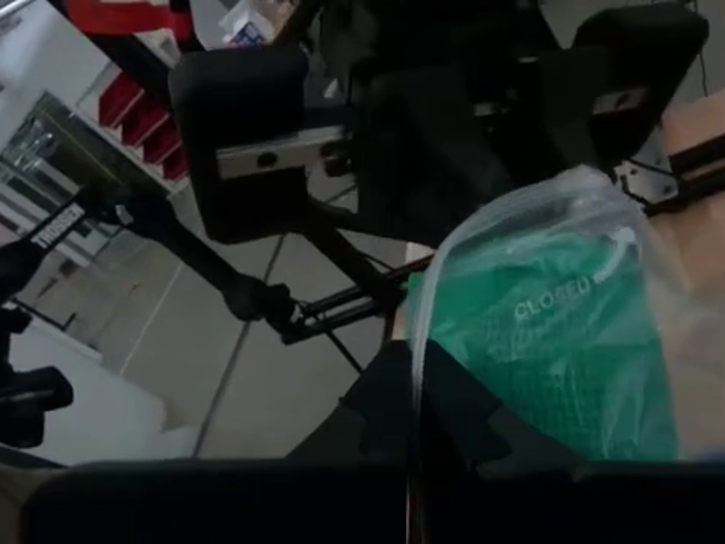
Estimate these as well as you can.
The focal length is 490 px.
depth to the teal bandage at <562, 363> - 11 centimeters
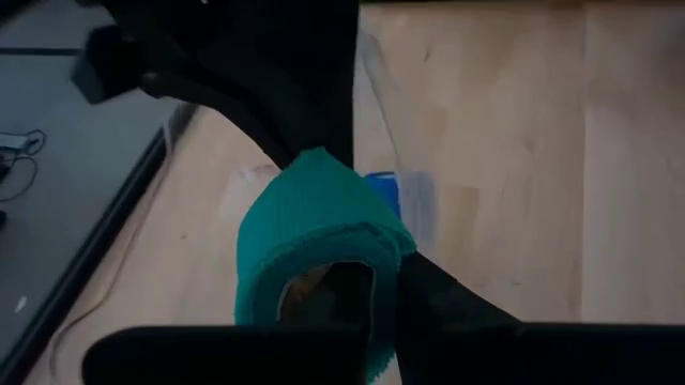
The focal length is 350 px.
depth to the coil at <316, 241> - 8 centimeters
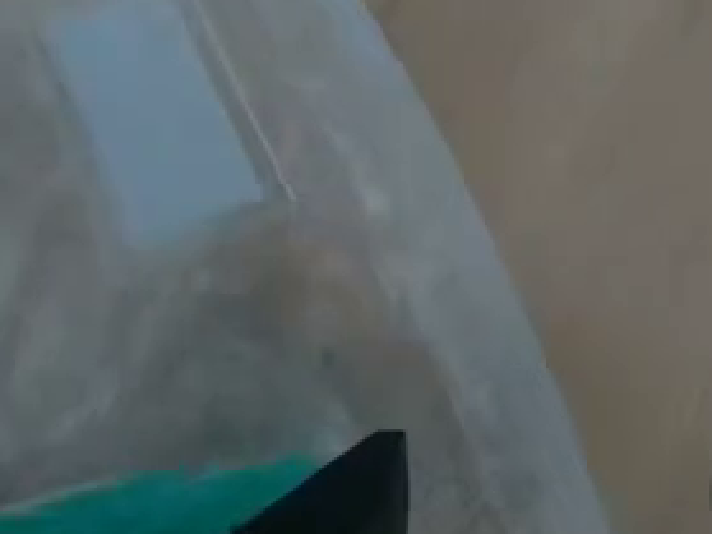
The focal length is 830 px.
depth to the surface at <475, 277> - 14 centimeters
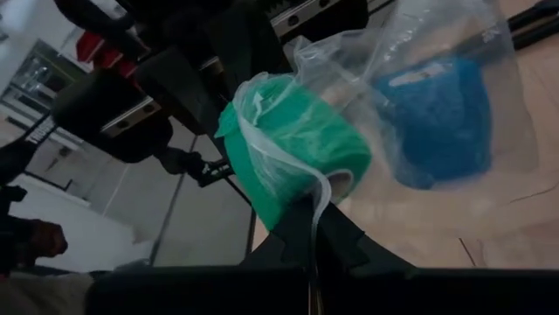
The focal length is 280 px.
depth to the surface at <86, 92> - 16 centimeters
